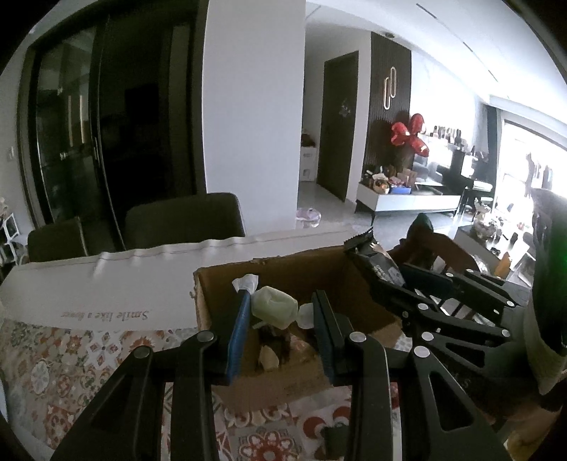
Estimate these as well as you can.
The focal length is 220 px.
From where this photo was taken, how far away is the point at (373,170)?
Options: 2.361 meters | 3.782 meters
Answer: 2.361 meters
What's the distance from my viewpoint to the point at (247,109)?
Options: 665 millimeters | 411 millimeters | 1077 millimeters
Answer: 1077 millimeters
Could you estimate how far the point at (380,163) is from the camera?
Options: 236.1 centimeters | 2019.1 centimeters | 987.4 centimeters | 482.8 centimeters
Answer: 236.1 centimeters
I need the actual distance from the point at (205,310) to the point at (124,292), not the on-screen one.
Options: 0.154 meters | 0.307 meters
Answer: 0.307 meters
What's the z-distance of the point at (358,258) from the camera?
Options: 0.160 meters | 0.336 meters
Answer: 0.160 meters
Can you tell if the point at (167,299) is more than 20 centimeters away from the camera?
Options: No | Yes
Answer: Yes
